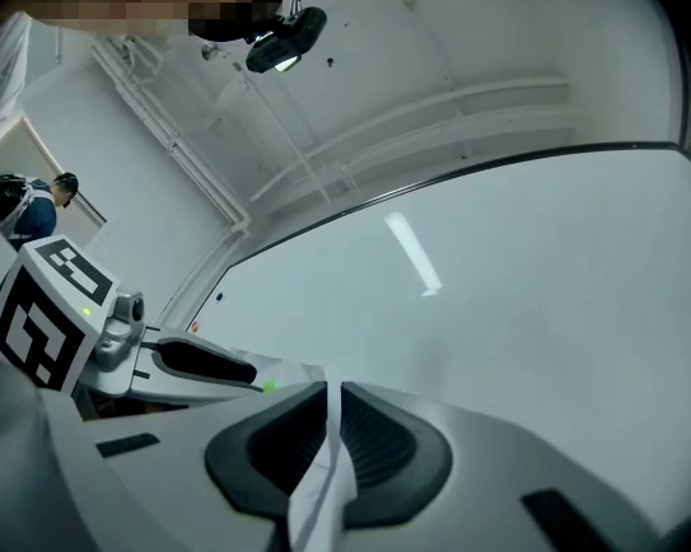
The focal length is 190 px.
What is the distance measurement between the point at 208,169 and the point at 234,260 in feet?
3.79

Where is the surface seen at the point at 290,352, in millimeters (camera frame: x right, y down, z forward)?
(-57, 81, 186)

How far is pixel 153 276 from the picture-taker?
1483 millimetres

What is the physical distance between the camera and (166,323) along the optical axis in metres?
1.52

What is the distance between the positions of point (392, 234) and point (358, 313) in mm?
104

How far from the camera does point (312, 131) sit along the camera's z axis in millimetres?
1896

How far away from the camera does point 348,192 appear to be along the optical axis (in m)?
2.21

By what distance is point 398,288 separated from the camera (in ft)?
0.54

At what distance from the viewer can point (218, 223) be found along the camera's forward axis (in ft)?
7.00

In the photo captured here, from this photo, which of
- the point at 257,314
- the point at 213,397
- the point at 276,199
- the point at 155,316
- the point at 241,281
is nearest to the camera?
the point at 213,397

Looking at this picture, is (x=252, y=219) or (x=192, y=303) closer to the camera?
(x=192, y=303)

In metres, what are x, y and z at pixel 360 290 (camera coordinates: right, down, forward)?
(0.015, 0.014, 0.190)

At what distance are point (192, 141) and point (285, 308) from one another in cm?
273.1

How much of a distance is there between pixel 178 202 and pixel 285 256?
243.8cm

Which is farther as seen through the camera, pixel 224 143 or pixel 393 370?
pixel 224 143

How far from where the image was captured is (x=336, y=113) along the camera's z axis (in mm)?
1681

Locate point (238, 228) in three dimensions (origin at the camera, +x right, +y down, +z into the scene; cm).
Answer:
(-131.2, -61.4, 215.1)

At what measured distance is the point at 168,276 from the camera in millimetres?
1618

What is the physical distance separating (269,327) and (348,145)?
2185mm

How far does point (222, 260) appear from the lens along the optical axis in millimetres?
2141

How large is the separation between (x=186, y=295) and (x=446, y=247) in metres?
2.48

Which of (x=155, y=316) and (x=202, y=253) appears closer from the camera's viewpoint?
(x=155, y=316)

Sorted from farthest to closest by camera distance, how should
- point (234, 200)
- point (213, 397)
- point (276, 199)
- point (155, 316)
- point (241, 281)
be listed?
point (276, 199) > point (234, 200) > point (155, 316) > point (241, 281) > point (213, 397)
